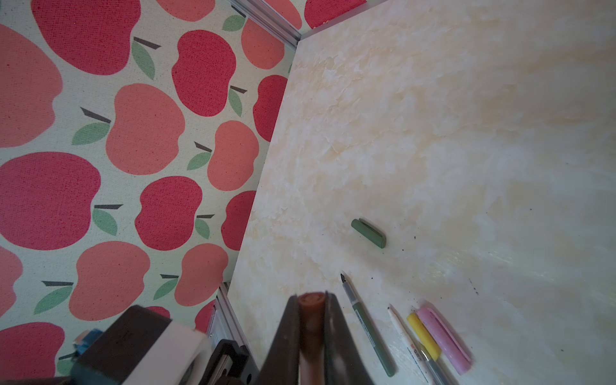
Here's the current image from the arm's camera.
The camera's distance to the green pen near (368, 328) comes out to 0.279 m.
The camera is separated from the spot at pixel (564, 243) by 0.177 m.
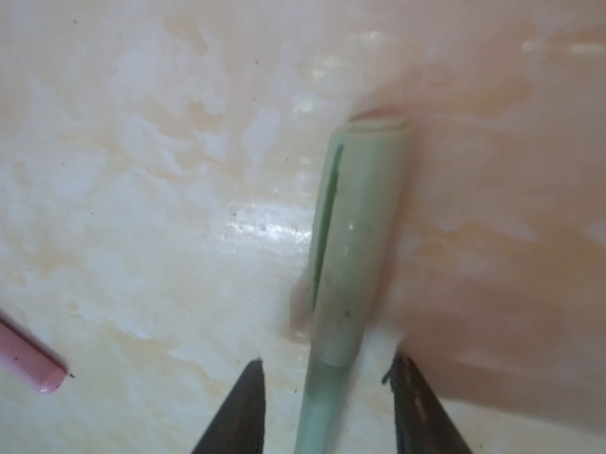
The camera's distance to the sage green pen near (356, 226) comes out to 0.077 m.
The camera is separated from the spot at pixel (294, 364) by 0.116 m.
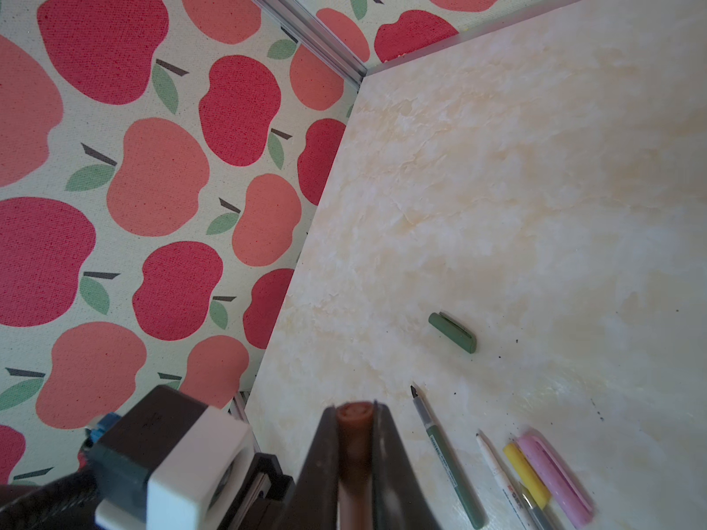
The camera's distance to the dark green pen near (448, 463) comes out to 0.290 m.
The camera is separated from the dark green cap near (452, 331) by 0.316 m.
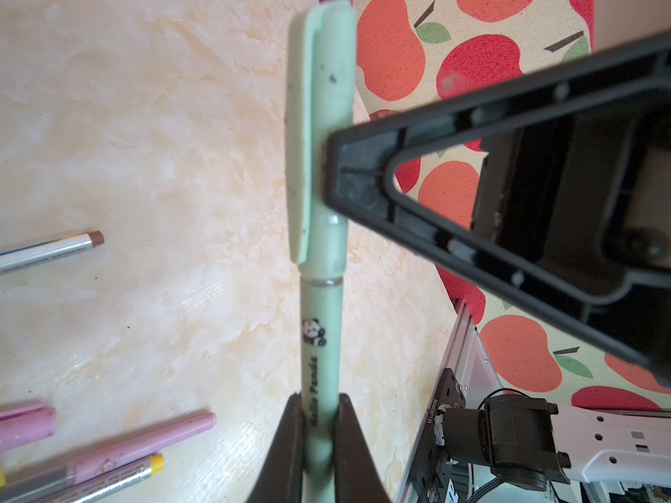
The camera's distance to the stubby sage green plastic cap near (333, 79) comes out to 0.058 m.
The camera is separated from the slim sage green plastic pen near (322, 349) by 0.073 m.
